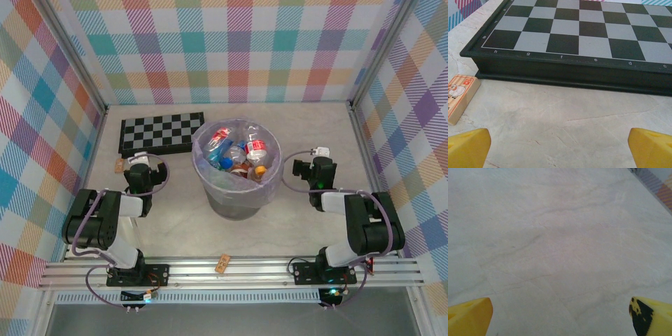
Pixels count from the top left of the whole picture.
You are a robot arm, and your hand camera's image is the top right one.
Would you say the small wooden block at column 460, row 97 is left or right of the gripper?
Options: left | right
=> left
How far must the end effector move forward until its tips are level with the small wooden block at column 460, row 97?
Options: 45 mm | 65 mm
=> 65 mm
